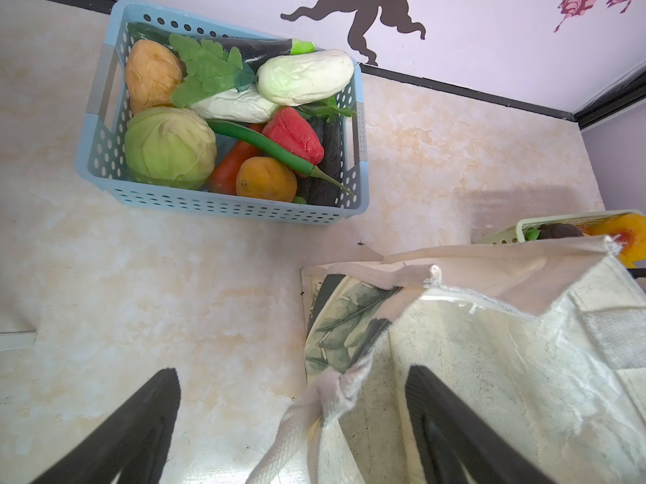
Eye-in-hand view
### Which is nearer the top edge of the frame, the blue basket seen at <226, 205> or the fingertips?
The blue basket seen at <226, 205>.

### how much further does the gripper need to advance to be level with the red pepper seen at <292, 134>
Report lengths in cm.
~27.1 cm.

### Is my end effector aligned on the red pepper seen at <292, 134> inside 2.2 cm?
No.

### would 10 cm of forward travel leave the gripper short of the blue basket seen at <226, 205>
Yes.

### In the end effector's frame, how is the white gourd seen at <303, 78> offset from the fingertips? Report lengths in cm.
1.9 cm to the right, 9.5 cm up, 28.2 cm forward.

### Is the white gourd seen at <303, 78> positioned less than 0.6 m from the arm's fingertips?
Yes.

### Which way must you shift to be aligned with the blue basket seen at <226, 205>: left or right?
Left.

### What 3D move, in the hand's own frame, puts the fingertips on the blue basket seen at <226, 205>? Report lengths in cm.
6.8 cm to the left, 2.2 cm down, 21.8 cm forward.

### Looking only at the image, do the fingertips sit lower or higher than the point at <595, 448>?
Higher.

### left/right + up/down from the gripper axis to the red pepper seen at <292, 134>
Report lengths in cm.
0.6 cm to the right, 3.9 cm up.

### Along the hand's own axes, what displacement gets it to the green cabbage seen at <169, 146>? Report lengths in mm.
116 mm to the left, 38 mm up, 212 mm forward.

